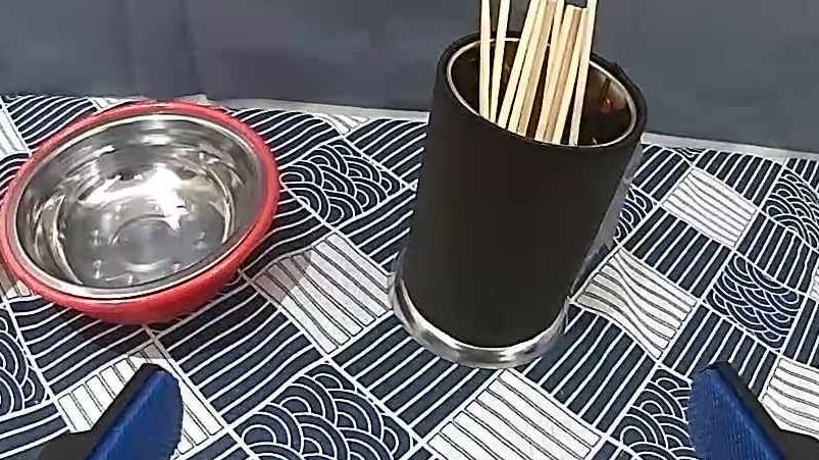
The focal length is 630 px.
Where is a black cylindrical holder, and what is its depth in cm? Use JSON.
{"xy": [511, 211], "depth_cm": 29.7}
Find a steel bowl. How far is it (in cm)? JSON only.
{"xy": [142, 206], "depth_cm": 39.9}
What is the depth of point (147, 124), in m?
0.410
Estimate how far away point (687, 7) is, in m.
0.475
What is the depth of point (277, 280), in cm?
39.2
